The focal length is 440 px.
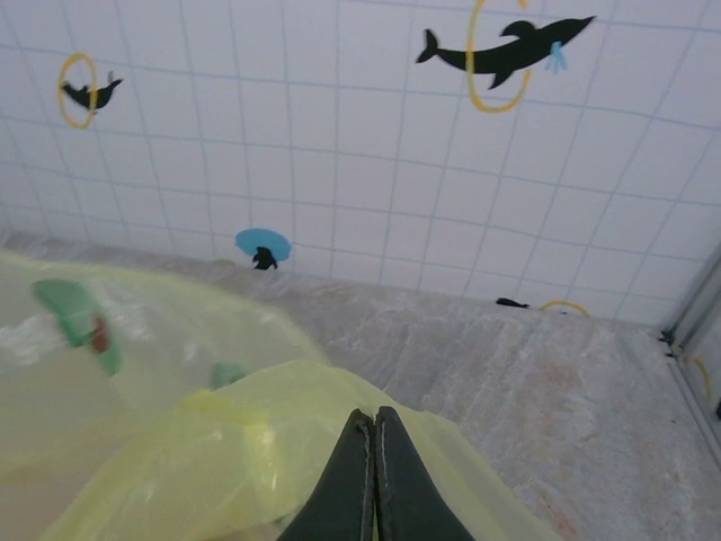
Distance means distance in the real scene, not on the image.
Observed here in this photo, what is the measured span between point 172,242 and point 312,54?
1.249ft

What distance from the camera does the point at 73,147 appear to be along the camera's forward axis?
2.075ft

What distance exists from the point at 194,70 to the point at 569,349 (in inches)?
23.69

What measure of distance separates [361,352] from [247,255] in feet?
0.861

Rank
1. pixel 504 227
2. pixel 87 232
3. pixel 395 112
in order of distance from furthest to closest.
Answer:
pixel 87 232, pixel 504 227, pixel 395 112

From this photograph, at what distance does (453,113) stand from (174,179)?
1.328ft

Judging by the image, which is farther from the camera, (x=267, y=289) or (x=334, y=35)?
(x=267, y=289)

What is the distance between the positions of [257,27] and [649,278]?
24.00 inches

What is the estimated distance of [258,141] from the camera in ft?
1.919

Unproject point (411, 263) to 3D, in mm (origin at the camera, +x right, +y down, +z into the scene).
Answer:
(70, -12, 662)

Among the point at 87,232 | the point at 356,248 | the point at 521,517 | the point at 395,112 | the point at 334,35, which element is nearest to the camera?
the point at 521,517

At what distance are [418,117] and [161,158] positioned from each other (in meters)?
0.365

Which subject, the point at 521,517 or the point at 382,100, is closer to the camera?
the point at 521,517

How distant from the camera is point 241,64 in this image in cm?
53.0

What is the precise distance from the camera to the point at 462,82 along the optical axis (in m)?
0.503

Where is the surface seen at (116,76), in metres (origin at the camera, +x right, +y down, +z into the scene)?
(-0.320, -0.251, 0.561)

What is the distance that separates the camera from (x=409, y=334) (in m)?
0.594

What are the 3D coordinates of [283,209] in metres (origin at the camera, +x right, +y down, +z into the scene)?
(-0.118, -0.090, 0.641)

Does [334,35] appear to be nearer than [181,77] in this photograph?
Yes

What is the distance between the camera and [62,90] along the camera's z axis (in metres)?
0.584

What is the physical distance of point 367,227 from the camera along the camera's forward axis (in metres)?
0.637

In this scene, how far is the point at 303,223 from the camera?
0.651 metres

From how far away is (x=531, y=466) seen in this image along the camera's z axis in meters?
0.452
